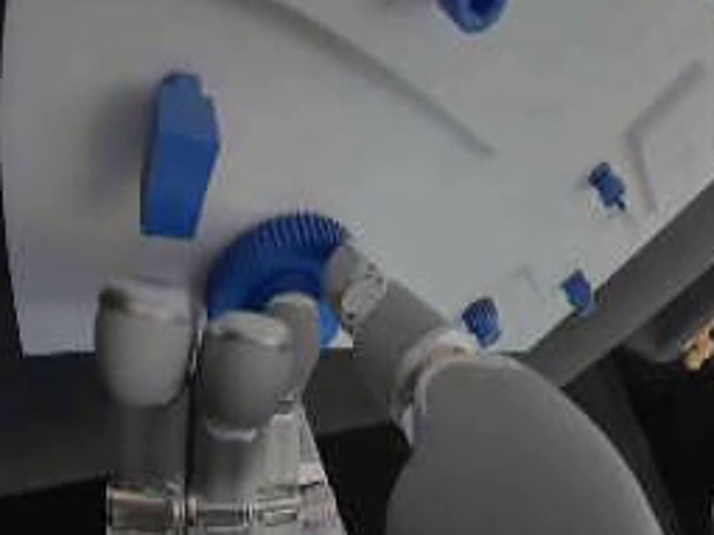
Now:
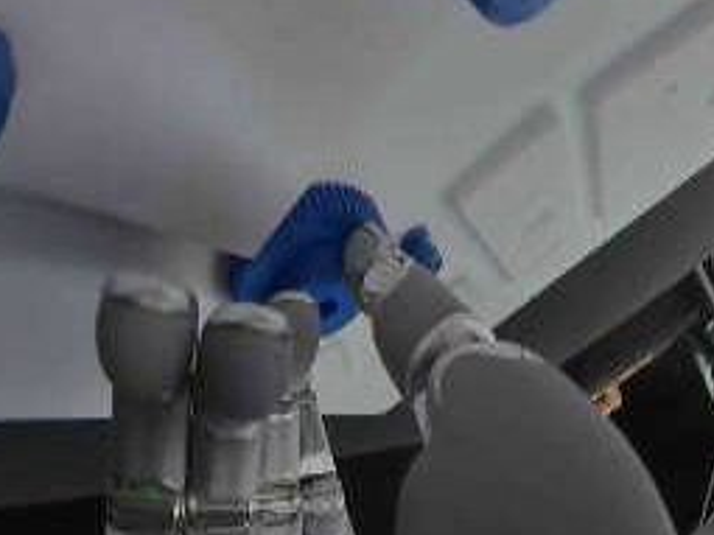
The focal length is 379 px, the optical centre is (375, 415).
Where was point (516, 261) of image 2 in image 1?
[652, 205]
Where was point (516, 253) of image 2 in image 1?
[654, 197]
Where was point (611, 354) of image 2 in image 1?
[699, 302]
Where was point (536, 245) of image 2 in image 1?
[667, 189]
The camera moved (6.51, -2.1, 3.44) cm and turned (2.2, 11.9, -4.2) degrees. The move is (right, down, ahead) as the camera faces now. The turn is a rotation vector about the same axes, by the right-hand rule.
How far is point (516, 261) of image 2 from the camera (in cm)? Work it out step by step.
Match in image 1: (652, 205)
Lens distortion: too large to triangulate
Depth by eye ≈ 19.7 cm
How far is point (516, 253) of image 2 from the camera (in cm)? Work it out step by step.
Match in image 1: (654, 197)
Lens distortion: too large to triangulate
Depth by eye ≈ 18.9 cm
